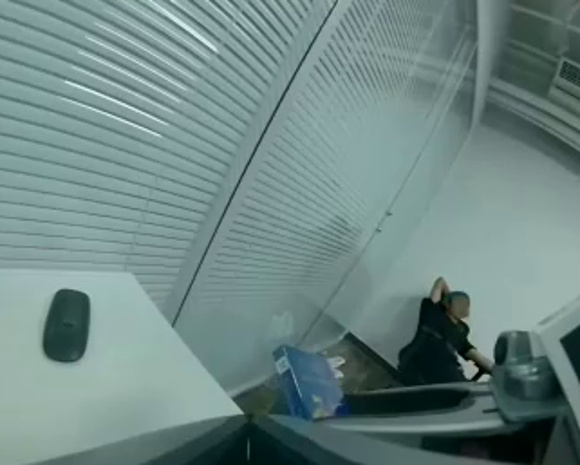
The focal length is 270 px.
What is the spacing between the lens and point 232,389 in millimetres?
1173

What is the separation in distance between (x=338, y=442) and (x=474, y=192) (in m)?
2.833

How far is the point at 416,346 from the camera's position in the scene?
1.850 metres

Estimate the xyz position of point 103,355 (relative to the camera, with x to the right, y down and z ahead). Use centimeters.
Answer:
(-20.7, 13.2, 23.8)

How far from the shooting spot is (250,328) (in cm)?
96.0

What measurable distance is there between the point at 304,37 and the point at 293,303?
94.7 centimetres

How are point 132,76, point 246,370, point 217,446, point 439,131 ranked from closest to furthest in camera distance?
point 217,446, point 132,76, point 246,370, point 439,131

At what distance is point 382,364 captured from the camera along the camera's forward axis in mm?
2460

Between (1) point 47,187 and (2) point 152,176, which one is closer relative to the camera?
(1) point 47,187

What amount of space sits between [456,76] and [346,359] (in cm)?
222.8

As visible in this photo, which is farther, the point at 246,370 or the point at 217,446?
the point at 246,370

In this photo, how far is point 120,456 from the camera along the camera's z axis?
0.156 feet

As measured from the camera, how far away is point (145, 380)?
0.792 feet

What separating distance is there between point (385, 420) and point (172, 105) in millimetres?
465

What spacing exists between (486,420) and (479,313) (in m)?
2.664

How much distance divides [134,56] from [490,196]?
2.792 m

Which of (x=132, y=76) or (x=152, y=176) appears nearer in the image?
(x=132, y=76)

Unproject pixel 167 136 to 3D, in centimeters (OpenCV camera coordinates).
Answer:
(-19.2, -16.1, 40.9)

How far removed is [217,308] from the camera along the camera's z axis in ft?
2.426

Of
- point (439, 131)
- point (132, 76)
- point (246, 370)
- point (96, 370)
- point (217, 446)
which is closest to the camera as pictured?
point (217, 446)

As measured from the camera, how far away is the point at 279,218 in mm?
758

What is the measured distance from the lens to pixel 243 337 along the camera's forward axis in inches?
37.84

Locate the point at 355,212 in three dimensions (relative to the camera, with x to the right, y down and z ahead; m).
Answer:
(0.272, -0.086, 1.151)
